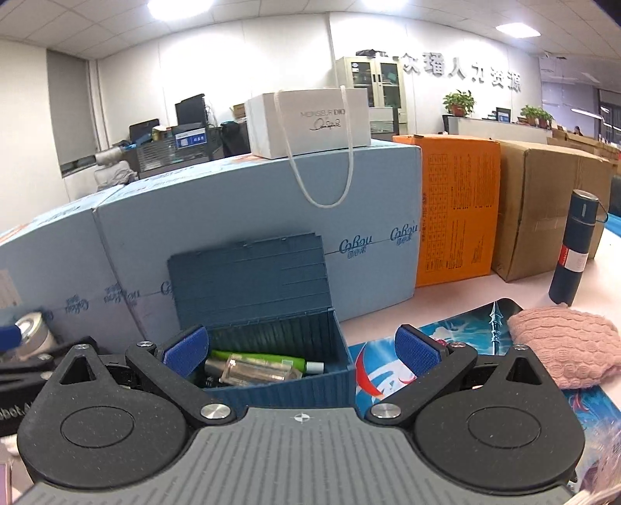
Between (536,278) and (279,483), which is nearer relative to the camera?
(279,483)

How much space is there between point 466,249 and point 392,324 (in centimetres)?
22.9

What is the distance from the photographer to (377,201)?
1.351ft

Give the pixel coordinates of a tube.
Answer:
[268,359]

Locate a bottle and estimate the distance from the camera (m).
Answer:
[252,370], 0.329 m

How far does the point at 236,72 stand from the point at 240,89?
0.28 meters

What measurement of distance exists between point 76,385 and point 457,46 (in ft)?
18.56

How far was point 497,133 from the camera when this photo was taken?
8.640ft

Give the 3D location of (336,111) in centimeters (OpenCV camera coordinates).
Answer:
(5.3, -20.4, 36.5)

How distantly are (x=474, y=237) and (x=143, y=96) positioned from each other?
438.1 cm

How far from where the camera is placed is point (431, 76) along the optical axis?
3.60 m

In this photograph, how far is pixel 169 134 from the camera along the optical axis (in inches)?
130.85

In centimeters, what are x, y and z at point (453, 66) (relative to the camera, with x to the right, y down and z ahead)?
(259.1, -320.8, 354.2)

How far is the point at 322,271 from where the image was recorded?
376 millimetres

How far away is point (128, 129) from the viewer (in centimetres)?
338.4

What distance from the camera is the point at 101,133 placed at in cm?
323.1

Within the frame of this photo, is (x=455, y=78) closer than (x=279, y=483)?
No

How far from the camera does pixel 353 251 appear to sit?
0.43 metres

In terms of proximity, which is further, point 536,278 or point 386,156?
point 536,278
